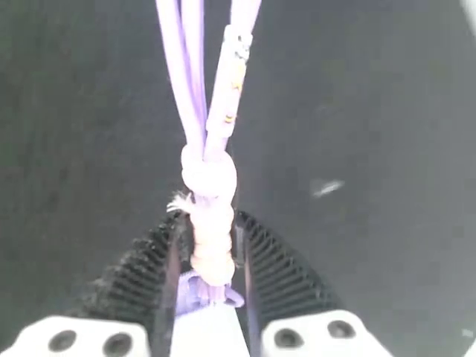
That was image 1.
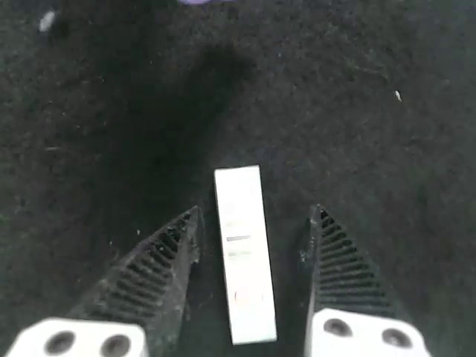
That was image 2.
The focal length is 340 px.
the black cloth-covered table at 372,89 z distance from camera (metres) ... 0.149
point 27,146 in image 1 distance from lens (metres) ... 0.189
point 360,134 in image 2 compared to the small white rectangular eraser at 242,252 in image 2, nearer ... small white rectangular eraser at 242,252 in image 2
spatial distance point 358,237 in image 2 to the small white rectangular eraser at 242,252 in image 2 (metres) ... 0.053
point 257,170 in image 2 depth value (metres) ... 0.127
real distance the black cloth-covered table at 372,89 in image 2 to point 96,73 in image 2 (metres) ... 0.119
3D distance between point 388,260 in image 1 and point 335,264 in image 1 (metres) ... 0.052
